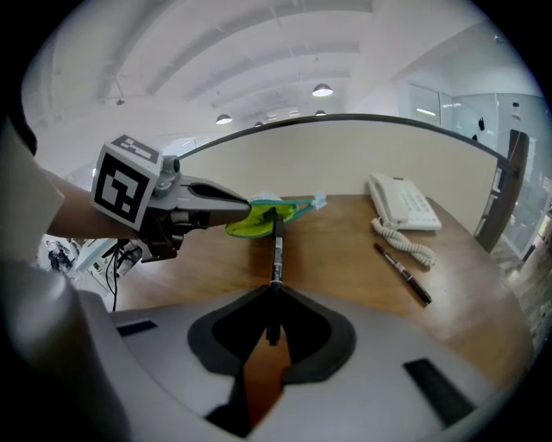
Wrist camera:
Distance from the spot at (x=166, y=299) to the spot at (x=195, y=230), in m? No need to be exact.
0.26

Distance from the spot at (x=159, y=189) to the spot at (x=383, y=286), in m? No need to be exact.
0.31

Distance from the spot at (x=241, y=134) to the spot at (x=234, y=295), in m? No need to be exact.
0.52

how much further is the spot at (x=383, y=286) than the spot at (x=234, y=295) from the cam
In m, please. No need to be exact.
0.07

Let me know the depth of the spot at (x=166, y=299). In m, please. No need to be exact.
0.18

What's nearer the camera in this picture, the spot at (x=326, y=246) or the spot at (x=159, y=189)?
spot at (x=159, y=189)

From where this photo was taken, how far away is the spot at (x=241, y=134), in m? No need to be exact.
0.42

